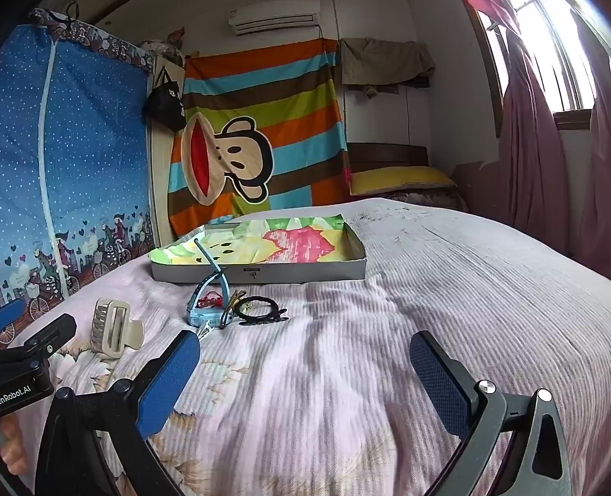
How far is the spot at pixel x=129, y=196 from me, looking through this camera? Approx. 1025 mm.
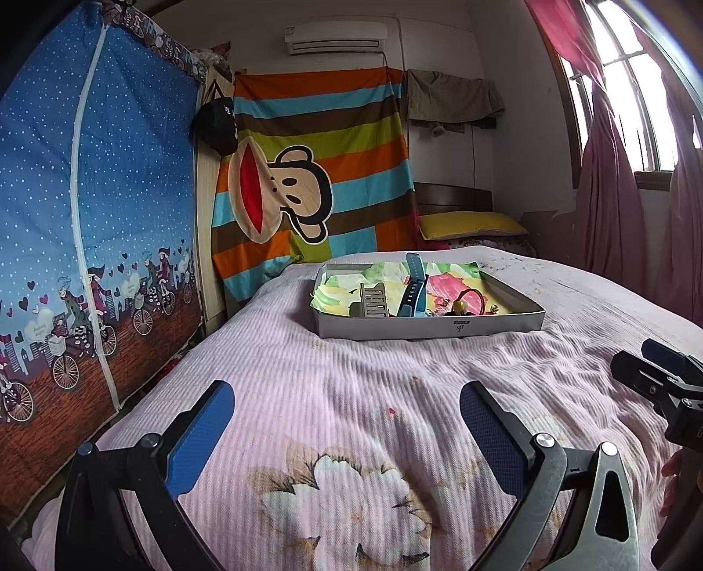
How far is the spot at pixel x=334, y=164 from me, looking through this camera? Approx. 1635 mm.
